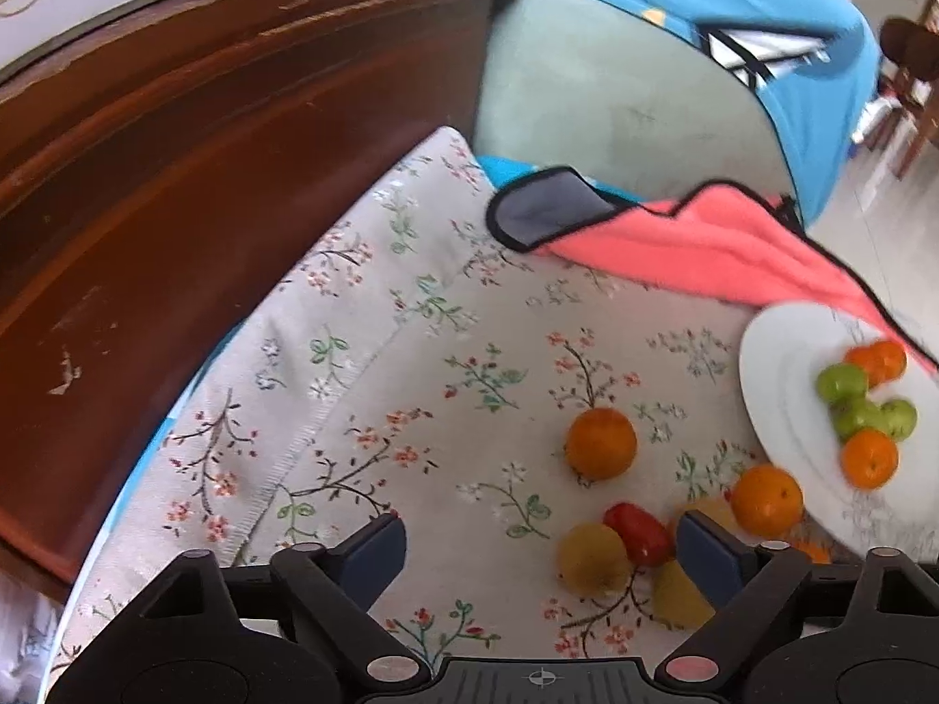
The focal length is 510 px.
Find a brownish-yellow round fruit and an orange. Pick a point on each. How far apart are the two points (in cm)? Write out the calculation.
Brownish-yellow round fruit: at (594, 564), depth ≈ 18.0 cm
Orange: at (602, 441), depth ≈ 20.9 cm
Gap across the image ≈ 4.3 cm
Depth gap = 20.9 - 18.0 = 2.9 cm
Straight-line distance = √(gap across the image² + depth gap²) = √(4.3² + 2.9²) = 5.2 cm
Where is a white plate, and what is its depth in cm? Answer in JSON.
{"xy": [924, 512], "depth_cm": 24.1}
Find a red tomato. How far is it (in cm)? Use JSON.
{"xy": [647, 540], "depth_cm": 19.5}
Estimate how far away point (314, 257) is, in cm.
22.6
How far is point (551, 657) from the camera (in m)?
0.174
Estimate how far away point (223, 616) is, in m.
0.064
